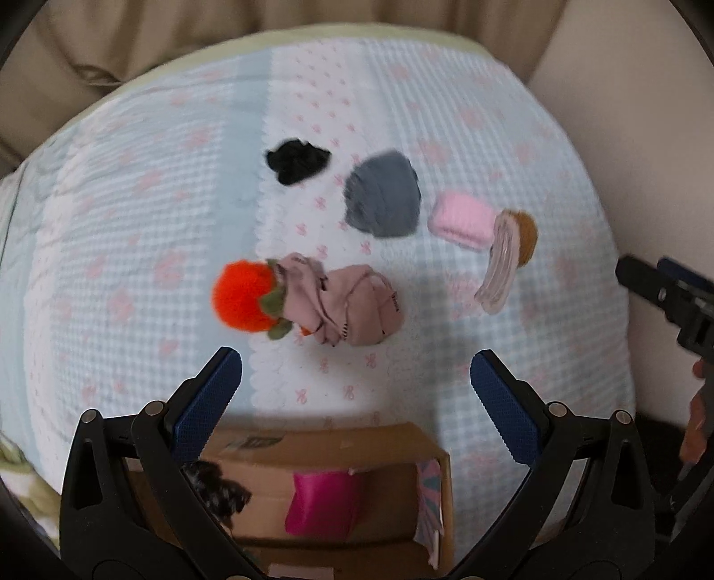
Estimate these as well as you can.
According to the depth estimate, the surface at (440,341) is 0.32 m from the camera.
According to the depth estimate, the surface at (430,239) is 0.35 m from the camera.
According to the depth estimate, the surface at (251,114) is 0.41 m from the camera.
